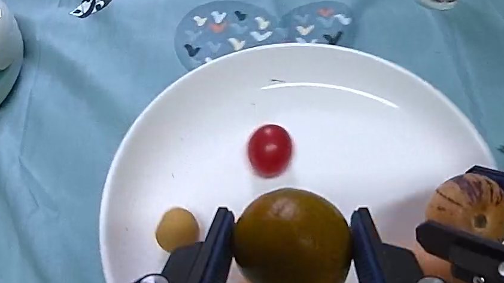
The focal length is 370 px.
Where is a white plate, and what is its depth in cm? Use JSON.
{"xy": [375, 135], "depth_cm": 26.3}
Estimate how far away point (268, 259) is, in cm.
10.0
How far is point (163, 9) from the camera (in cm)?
32.3
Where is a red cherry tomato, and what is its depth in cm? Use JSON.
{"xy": [269, 146], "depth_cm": 22.4}
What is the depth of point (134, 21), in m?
0.31
